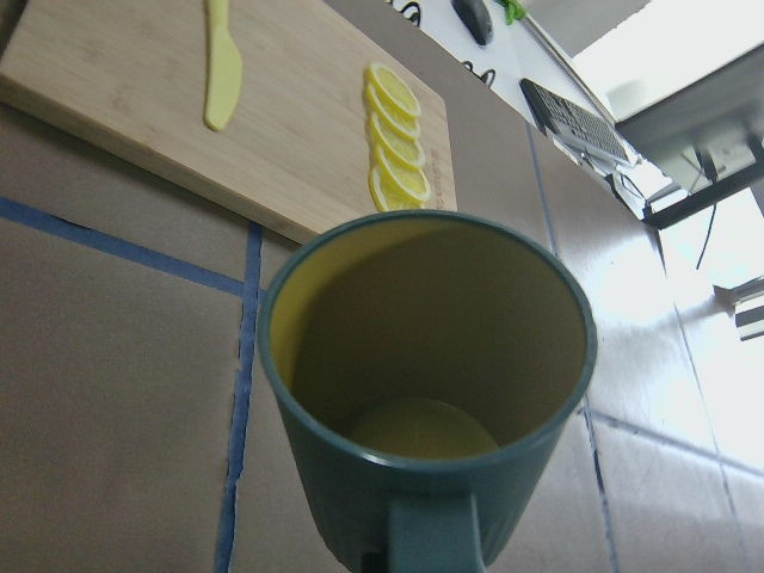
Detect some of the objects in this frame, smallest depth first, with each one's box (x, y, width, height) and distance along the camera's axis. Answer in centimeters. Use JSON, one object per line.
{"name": "wooden cutting board", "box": [0, 0, 456, 242], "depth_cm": 29.2}
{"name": "yellow plastic knife", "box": [204, 0, 38, 131], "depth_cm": 34.3}
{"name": "yellow lemon slice", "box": [369, 165, 51, 47], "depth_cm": 41.3}
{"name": "yellow lemon slice", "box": [374, 144, 57, 60], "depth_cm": 43.9}
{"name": "yellow lemon slice", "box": [370, 112, 55, 58], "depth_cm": 45.8}
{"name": "yellow lemon slice", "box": [365, 82, 55, 59], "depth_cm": 46.7}
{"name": "yellow lemon slice", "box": [366, 63, 55, 56], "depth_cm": 47.6}
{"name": "black computer keyboard", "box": [520, 79, 109, 86], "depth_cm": 119.3}

